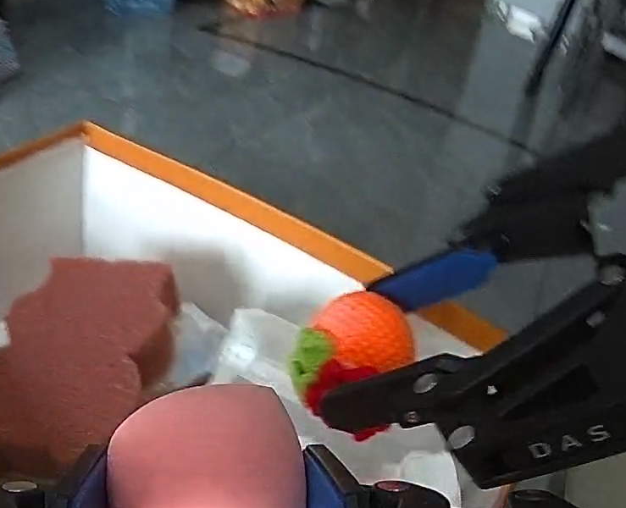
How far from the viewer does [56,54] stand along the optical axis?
183.0 cm

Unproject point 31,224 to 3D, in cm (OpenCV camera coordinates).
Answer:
(-15.5, -1.8, 32.5)

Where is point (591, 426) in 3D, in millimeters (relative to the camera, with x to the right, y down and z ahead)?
(65, 37, 130)

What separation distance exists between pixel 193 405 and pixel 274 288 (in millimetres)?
215

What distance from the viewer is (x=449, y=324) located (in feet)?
0.95

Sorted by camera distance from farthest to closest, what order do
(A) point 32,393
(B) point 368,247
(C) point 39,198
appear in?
(B) point 368,247 > (C) point 39,198 > (A) point 32,393

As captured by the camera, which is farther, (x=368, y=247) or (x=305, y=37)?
(x=305, y=37)

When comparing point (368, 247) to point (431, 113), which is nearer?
point (368, 247)

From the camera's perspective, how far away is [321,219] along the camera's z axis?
1359mm

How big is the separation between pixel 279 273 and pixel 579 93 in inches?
112.73

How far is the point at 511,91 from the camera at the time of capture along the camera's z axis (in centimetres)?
256.8

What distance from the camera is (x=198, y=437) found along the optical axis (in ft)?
0.39

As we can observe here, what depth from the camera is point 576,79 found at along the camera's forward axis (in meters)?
2.81

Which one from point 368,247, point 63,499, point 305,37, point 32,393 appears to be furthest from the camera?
point 305,37

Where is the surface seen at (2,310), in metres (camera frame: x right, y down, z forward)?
(-0.176, 0.030, 0.327)

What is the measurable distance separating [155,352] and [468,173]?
1.63m

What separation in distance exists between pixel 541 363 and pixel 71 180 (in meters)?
0.29

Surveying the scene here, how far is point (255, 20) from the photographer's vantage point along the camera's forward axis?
8.257ft

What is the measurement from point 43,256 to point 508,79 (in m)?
2.70

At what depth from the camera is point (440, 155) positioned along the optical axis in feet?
5.91

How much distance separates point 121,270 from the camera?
0.824ft

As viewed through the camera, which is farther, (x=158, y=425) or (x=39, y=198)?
(x=39, y=198)

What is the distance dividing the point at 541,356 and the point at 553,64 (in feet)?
10.25
